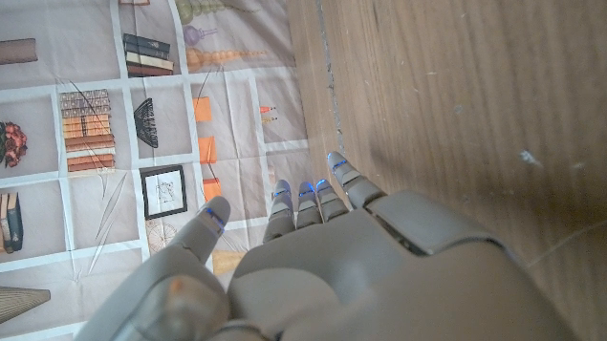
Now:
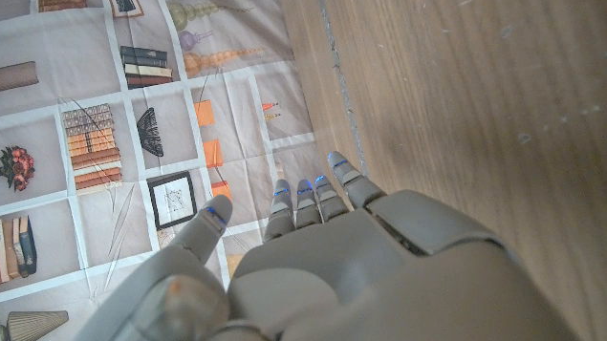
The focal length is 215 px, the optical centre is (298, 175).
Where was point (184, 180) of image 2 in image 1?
[177, 173]
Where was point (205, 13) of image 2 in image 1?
[212, 11]
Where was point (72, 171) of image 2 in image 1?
[65, 153]
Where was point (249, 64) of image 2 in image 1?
[251, 66]
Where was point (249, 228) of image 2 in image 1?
[236, 227]
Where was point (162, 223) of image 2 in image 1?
[151, 213]
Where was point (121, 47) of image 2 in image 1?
[125, 34]
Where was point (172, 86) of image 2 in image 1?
[172, 79]
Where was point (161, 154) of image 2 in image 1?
[155, 145]
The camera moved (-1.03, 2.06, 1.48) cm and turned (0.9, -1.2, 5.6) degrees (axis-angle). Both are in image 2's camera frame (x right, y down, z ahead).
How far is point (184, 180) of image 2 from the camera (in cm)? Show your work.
Same point in image 1: (177, 173)
Lens distortion: small
With the camera's turn undone = (177, 173) rotated by (-0.9, 1.2, -5.6) degrees = (183, 188)
Parallax in y = 188 - 180 = 8 px, too small to triangulate
Estimated depth ≈ 50.0 cm
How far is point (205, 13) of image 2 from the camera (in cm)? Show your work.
Same point in image 1: (212, 11)
Lens distortion: small, but non-square pixels can throw off triangulation
Estimated depth ≈ 52.2 cm
